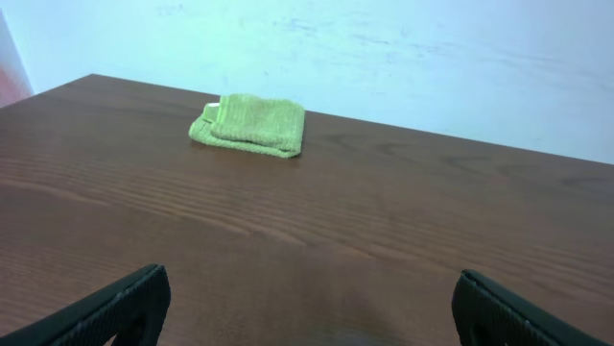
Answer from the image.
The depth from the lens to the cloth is 48.3 centimetres.
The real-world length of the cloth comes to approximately 16.3 centimetres.
